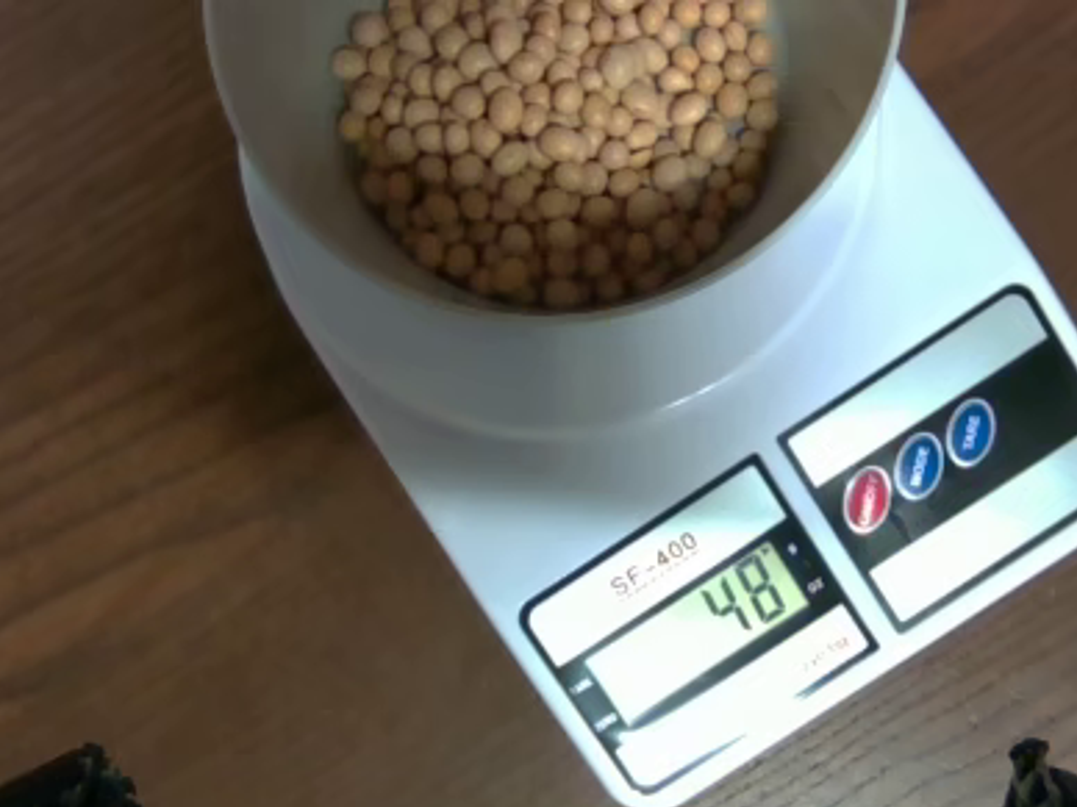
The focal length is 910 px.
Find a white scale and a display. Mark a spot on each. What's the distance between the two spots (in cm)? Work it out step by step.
White scale: pixel (728, 544), depth ≈ 21.1 cm
Display: pixel (748, 600), depth ≈ 21.2 cm
Difference across the image ≈ 1.4 cm
Depth difference = 21.2 - 21.1 = 0.1 cm
Distance = √(difference across the image² + depth difference²) = √(1.4² + 0.1²) = 1.4 cm
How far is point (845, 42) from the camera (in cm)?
16.2
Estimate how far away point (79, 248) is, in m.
0.241
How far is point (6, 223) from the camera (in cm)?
24.2
